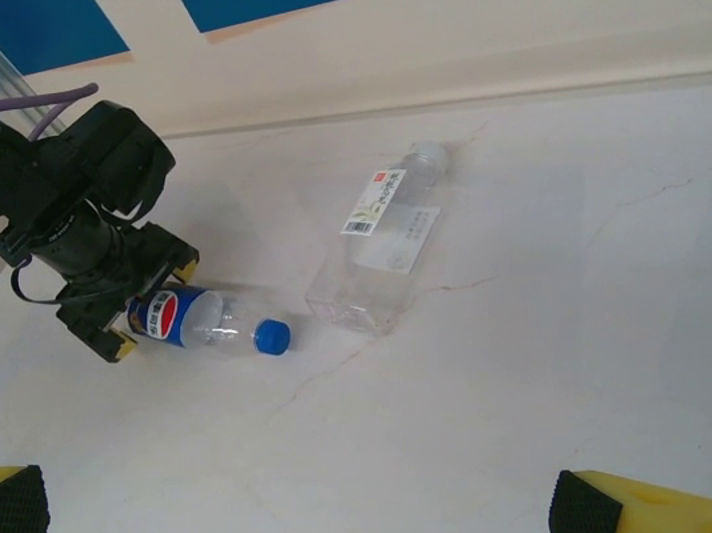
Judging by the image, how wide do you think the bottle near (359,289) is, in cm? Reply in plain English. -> The bottle near (359,289): about 7.3 centimetres.
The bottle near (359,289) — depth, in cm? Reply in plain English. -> Its depth is about 48.5 centimetres.
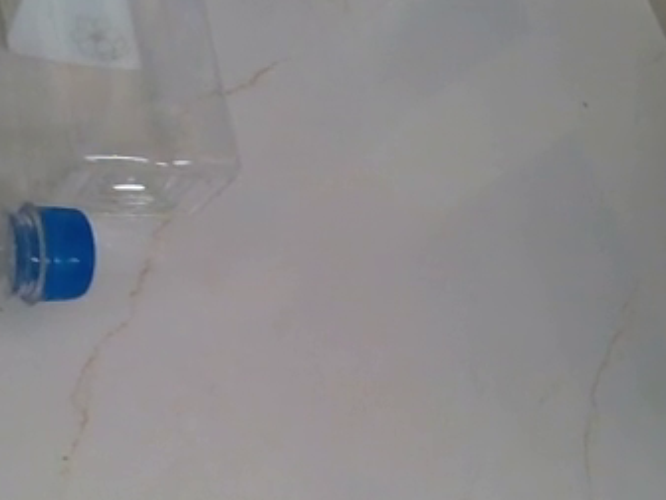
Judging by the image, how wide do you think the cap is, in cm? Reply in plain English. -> The cap: about 2.4 centimetres.
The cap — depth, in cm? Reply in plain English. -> Its depth is about 23.5 centimetres.
